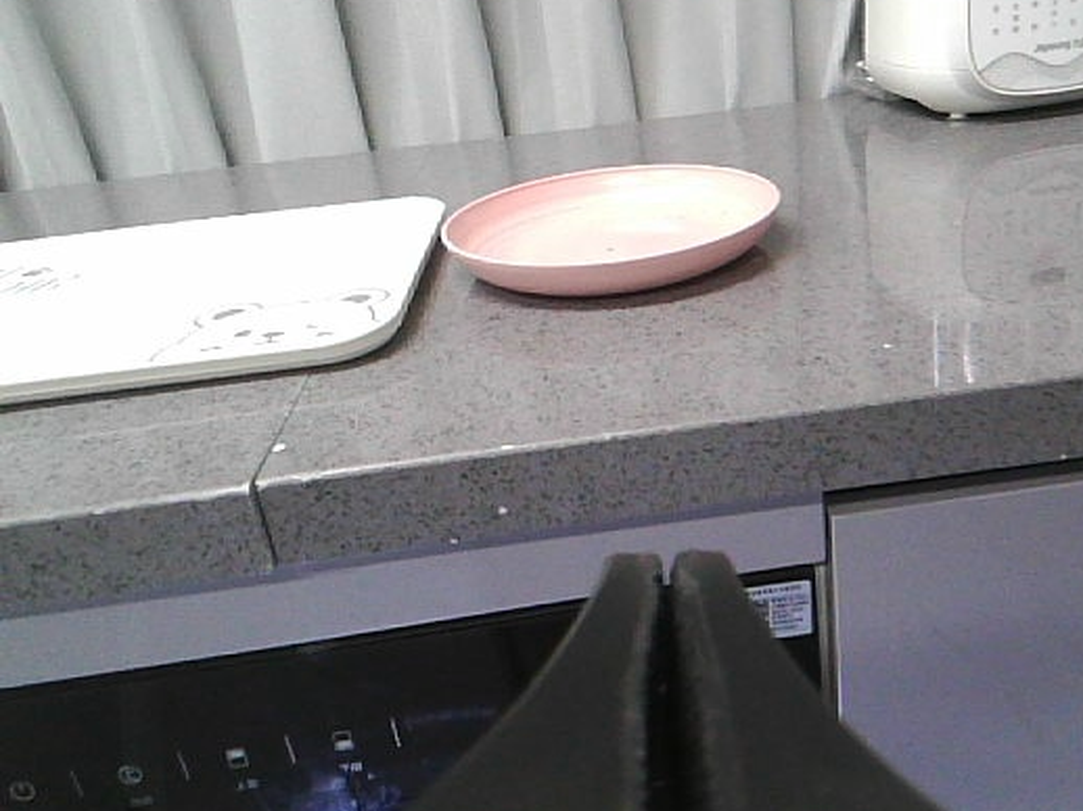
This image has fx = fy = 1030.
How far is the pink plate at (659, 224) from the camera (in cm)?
60.0
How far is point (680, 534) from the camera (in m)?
0.451
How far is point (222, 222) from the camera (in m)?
0.729
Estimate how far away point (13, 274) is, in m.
0.691
